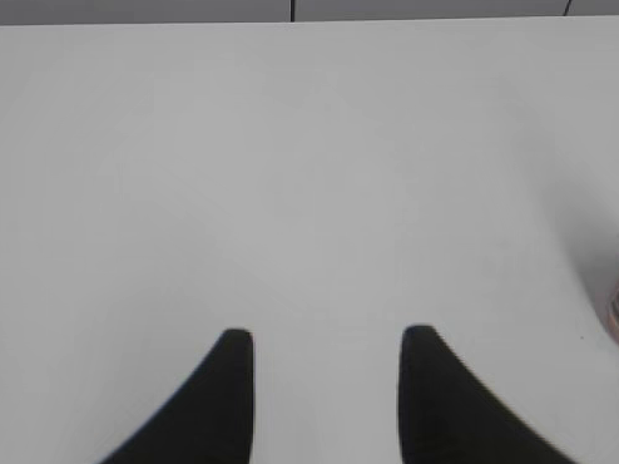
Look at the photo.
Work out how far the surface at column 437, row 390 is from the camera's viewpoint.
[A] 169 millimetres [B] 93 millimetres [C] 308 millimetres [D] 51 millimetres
[B]
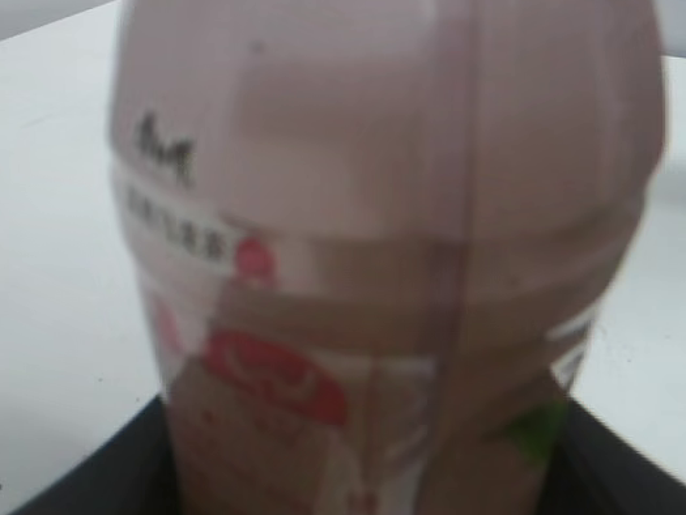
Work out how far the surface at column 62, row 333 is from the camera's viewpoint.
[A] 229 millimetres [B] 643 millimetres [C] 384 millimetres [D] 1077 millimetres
[A]
